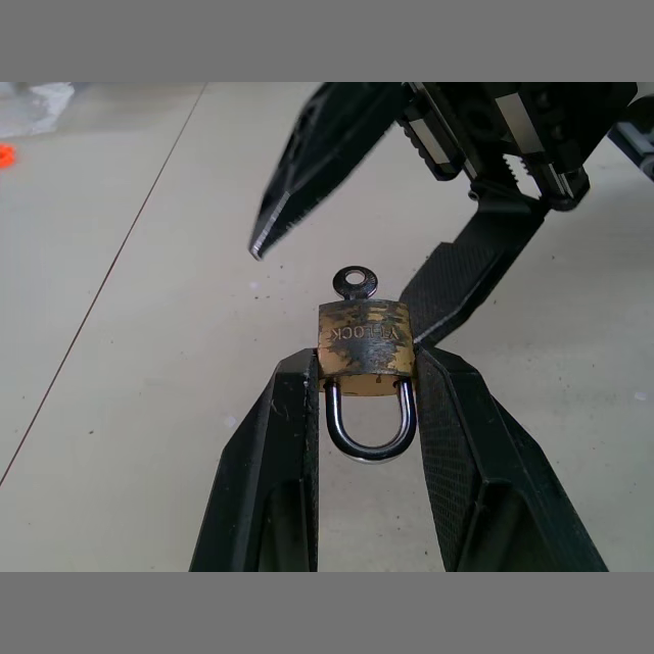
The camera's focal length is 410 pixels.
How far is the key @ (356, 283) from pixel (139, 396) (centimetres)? Close to 13.9 cm.
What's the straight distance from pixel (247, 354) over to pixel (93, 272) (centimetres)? My estimate is 12.9 cm.
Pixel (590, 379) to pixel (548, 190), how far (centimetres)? Roughly 10.9 cm in a straight line.
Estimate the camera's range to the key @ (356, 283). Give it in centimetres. Estimated at 10.9 cm.
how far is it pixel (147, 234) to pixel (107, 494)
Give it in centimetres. I'd say 17.9 cm.
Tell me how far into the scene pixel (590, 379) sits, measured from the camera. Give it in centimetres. Close to 18.6 cm.
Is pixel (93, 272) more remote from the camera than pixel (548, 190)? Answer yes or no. yes
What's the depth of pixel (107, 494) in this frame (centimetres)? Somewhere near 16.6 cm.
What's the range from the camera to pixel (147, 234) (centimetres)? Close to 27.9 cm.
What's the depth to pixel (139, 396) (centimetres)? It's roughly 19.5 cm from the lens.
